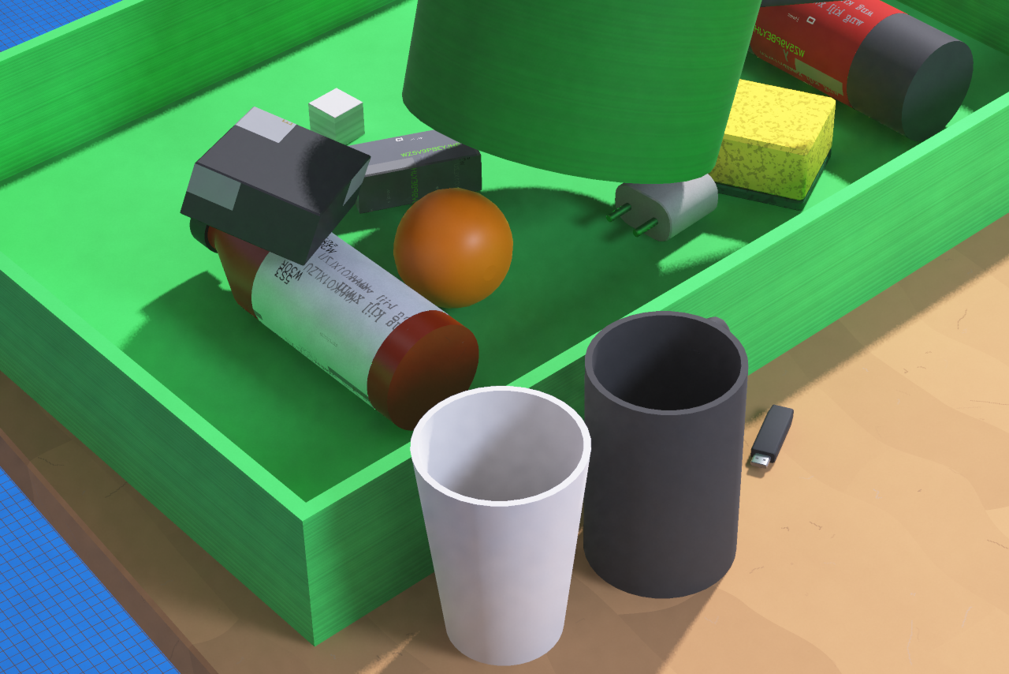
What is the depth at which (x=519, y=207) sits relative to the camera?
4.130 ft

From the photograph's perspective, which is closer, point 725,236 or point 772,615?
point 772,615

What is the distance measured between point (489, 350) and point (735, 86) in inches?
7.08

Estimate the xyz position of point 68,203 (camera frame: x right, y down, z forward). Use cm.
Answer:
(-23.7, -7.3, 126.9)

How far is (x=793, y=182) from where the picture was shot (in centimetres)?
124.2

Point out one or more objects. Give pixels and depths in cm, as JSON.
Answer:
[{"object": "box", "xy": [275, 185], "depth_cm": 111.5}, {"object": "bottle", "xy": [352, 323], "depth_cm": 110.3}]

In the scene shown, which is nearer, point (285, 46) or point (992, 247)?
point (992, 247)

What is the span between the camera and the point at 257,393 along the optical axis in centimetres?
114.2

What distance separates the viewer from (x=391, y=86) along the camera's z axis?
1.354 metres

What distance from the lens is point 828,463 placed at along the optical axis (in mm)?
1100

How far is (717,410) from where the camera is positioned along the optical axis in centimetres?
97.2

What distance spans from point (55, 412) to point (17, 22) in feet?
7.119

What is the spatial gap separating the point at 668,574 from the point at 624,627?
30mm

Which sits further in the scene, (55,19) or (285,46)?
(55,19)

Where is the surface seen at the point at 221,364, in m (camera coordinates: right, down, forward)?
(-0.141, 0.014, 1.160)

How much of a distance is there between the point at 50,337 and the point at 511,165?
1.012 feet

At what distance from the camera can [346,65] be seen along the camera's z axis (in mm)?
1372

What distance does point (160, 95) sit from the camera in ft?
4.382
